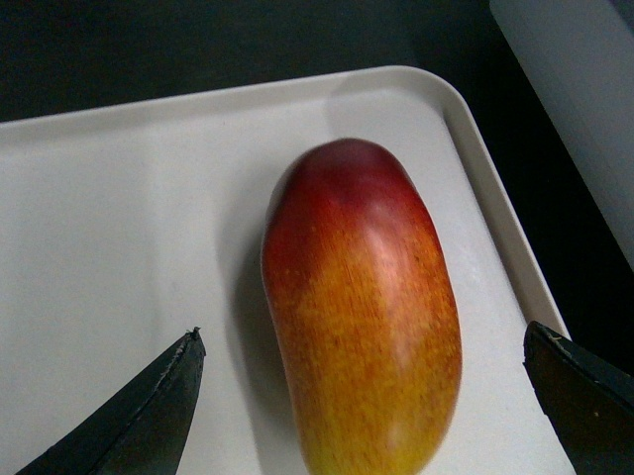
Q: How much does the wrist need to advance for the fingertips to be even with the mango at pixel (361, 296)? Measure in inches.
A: roughly 0.5 inches
